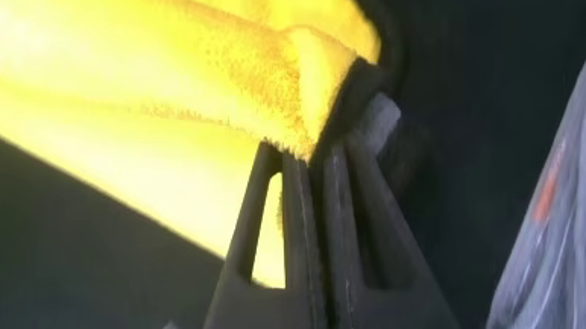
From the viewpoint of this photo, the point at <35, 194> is 0.23 meters away.
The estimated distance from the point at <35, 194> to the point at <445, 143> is 0.18 meters.
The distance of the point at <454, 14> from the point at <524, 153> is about 0.06 meters.
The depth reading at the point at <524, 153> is 0.19 meters.
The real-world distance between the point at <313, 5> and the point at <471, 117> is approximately 0.08 meters.
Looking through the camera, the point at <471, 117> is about 0.20 meters away.
